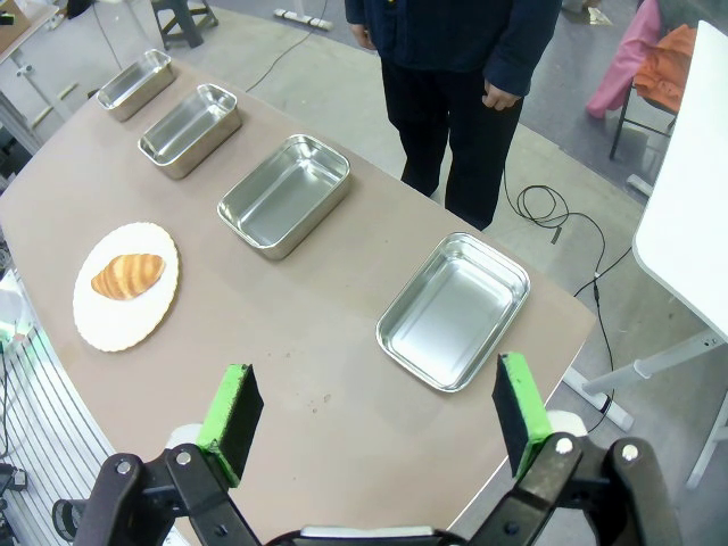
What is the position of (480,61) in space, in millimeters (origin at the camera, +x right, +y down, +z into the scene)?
(236, -448, 736)

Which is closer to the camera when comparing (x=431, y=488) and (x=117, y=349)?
(x=431, y=488)

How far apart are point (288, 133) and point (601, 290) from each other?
133.3 centimetres

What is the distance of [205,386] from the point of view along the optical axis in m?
0.521

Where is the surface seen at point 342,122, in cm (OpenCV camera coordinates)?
(-10.5, -76.9, 188.9)

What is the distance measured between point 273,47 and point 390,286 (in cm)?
230.0

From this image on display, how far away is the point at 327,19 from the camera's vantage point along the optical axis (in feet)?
7.405

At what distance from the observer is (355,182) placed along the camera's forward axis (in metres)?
0.624

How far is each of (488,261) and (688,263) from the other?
368 millimetres

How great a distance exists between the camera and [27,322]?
2.448 feet

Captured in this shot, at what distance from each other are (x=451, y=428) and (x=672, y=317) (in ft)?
4.729

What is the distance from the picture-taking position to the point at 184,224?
63.0 centimetres

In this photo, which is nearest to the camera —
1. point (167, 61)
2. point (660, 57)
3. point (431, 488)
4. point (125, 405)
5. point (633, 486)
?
point (633, 486)

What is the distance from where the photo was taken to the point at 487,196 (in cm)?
126.4

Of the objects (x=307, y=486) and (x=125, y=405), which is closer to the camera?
(x=307, y=486)

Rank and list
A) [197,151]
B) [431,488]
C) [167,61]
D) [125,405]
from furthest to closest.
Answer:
[167,61] > [197,151] > [125,405] > [431,488]

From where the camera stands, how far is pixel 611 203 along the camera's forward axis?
1578mm

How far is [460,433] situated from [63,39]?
3.071 meters

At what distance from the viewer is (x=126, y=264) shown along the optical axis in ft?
1.865

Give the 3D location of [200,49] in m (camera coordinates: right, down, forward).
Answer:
(-1.114, -1.575, 2.333)

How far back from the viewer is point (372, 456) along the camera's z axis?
1.534 ft

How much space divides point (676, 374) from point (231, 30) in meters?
3.214

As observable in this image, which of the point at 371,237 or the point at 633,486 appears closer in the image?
the point at 633,486
